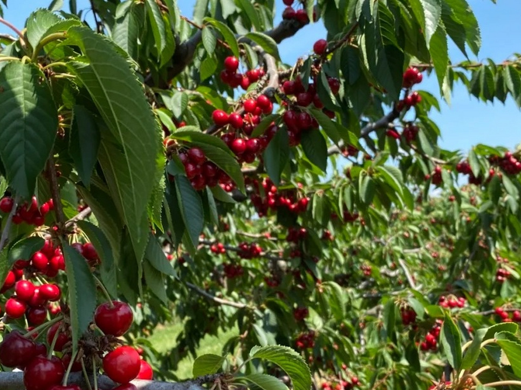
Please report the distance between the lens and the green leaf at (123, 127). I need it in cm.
33.1
